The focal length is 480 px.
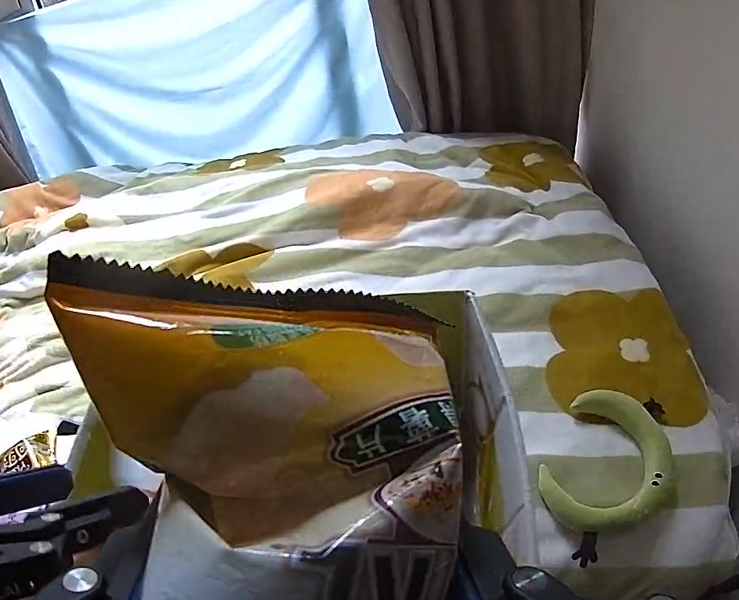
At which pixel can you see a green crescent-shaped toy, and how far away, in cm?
(653, 468), 47.2 cm

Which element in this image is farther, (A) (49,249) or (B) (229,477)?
(A) (49,249)

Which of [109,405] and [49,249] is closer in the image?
[109,405]

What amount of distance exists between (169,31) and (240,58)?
0.776 ft

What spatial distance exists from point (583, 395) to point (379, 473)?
568mm

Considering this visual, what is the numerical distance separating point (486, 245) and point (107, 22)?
1.276 metres

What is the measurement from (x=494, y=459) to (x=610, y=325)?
0.507m

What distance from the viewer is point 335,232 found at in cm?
88.5

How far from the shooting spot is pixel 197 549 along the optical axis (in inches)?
2.52

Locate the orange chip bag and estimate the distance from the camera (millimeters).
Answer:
(268, 409), 76 millimeters

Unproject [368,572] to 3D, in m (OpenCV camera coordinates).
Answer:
(0.001, 0.043, 0.067)

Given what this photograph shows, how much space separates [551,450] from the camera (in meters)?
0.532

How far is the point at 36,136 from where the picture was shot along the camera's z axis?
1.320 m

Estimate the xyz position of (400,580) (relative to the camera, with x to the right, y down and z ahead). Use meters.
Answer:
(0.007, 0.046, 0.070)

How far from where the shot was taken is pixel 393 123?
1444 millimetres

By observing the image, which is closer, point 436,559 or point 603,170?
point 436,559

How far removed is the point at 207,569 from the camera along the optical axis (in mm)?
62

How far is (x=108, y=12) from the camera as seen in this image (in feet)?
3.635

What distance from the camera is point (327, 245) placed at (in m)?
0.862
